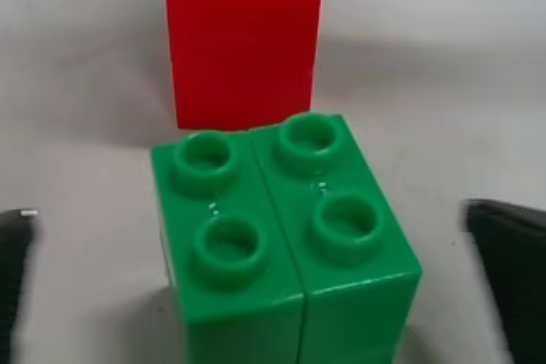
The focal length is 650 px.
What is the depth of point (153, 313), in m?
0.111
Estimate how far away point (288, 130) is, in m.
0.092
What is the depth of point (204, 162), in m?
0.093
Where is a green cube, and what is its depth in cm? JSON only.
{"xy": [352, 254], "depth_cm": 7.9}
